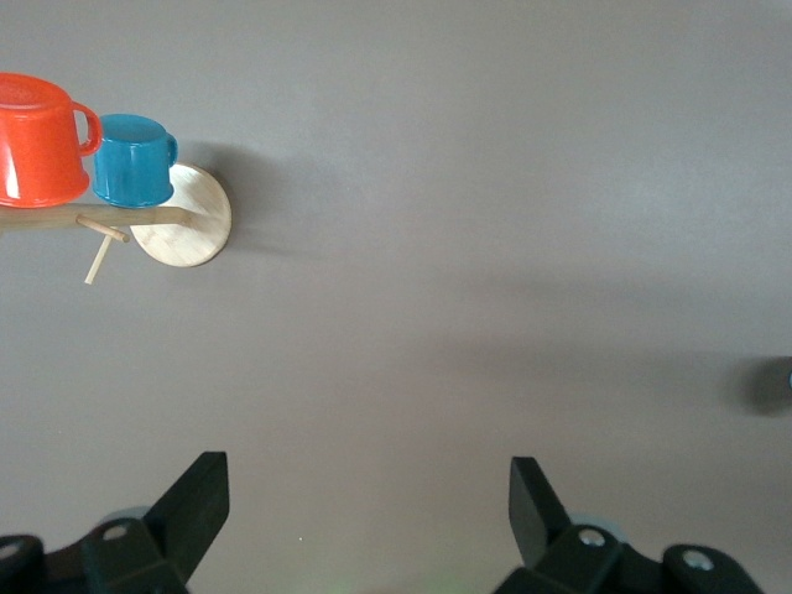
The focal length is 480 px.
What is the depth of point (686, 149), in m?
0.583
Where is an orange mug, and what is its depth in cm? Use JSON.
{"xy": [37, 140], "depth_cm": 32.4}
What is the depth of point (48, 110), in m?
0.324
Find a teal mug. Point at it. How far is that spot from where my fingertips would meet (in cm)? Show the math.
Where the fingertips would meet: at (369, 483), depth ≈ 16.4 cm
Teal mug: at (133, 162), depth ≈ 45.2 cm
Ahead = object depth − fingertip depth = 45.2 − 16.4 = 28.8 cm
Right of the fingertips ≈ -24.3 cm
Down from the fingertips ≈ -19.5 cm
Distance = √(ahead² + right² + down²) = √(28.8² + (-24.3)² + (-19.5)²) = 42.4 cm
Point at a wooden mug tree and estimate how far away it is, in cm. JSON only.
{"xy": [186, 222], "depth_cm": 60.6}
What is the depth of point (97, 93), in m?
0.595
